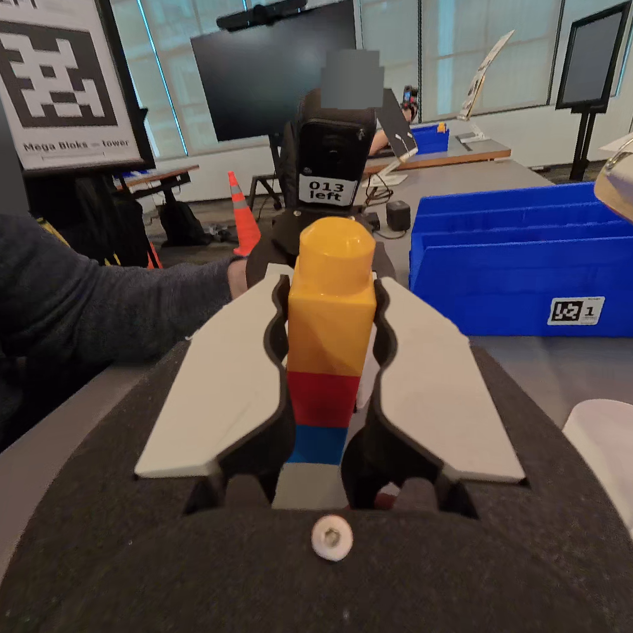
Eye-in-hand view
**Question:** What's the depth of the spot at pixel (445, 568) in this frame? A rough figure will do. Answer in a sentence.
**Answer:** The spot at pixel (445, 568) sits 2 in from the camera.

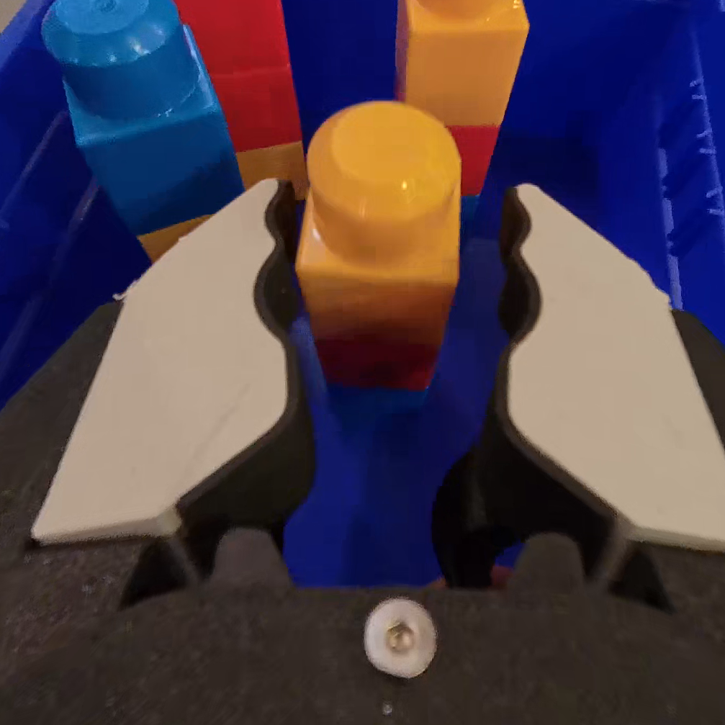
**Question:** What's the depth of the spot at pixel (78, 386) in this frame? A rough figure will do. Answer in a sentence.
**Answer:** The spot at pixel (78, 386) sits 3 in from the camera.

